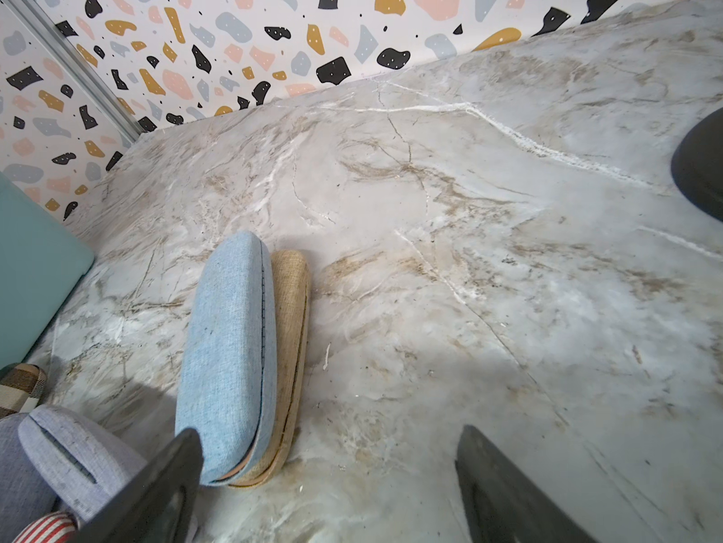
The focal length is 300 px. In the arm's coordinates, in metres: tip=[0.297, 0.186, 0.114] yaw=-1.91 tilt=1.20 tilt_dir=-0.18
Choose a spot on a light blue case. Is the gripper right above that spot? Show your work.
Light blue case: at (225, 347)
Spot straight below the gripper: (395, 489)
Error right in the picture ≈ -0.075 m
Error up in the picture ≈ 0.056 m
Picture right, in the arm's axes = (cos(yaw), sin(yaw)) = (cos(-1.91), sin(-1.91)) = (-0.333, -0.943)
Picture up, in the arm's axes = (-sin(yaw), cos(yaw)) = (0.943, -0.333)
Move = error right × picture right + error up × picture up = -0.075 × (-0.333, -0.943) + 0.056 × (0.943, -0.333) = (0.078, 0.052) m
New position = tip + move = (0.297, 0.186) + (0.078, 0.052) = (0.375, 0.238) m
Length of the move = √(0.078² + 0.052²) = 0.094 m
Lined up (within 0.02 m)? 0.094 ≥ 0.02, so no
